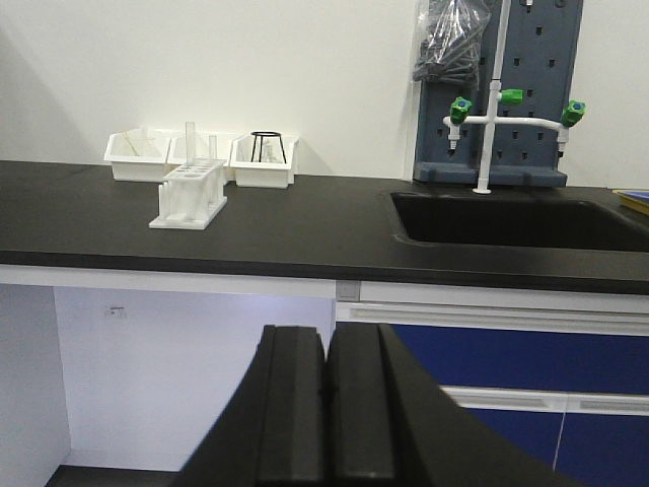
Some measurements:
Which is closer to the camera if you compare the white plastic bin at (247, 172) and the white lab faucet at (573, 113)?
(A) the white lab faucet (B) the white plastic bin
(A)
